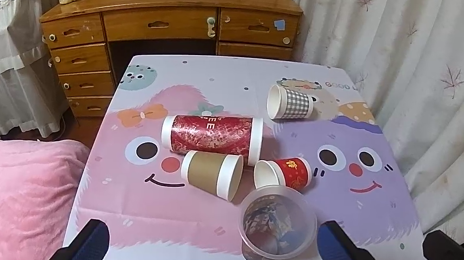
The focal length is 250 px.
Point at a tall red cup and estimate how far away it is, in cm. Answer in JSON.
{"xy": [237, 136], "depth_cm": 45.8}
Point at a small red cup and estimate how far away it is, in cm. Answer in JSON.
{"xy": [284, 172], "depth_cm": 43.2}
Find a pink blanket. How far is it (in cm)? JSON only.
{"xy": [13, 223], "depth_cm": 50.6}
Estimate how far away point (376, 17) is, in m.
0.601
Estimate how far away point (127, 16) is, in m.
1.085
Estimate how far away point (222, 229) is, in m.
0.417
